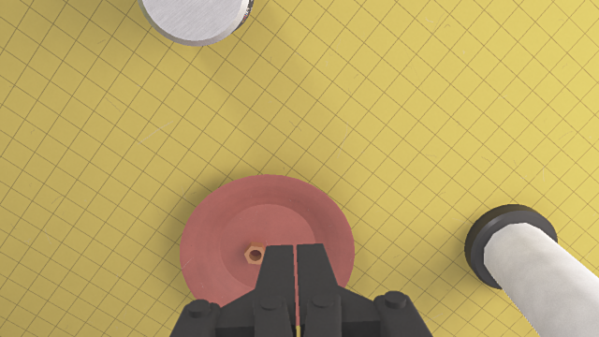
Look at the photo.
> Give the distance from the end effector fingertips to the plate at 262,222. Tell me briefly.
My estimate: 35.4 centimeters.
> How far apart sideways are the gripper tips and the nut, and in what direction? Tell me briefly.
My estimate is 3.4 centimeters left.
> Going 15 centimeters along the direction the fingers point: short of point 518,193 still?
yes
> Please report the left/right offset of point 329,182 from the gripper. Tell me briefly.
For point 329,182: 4.0 centimeters right.
> In order to align with point 133,135, should the arm translate left or right? Tell me briefly.
Point 133,135? left.
> What lateral offset separates point 518,193 from the gripper's fingertips? Tell me briefly.
About 23.1 centimeters right.
> If the end effector travels 70 centimeters straight along where it's pointed, does it stop short of the nut?
no
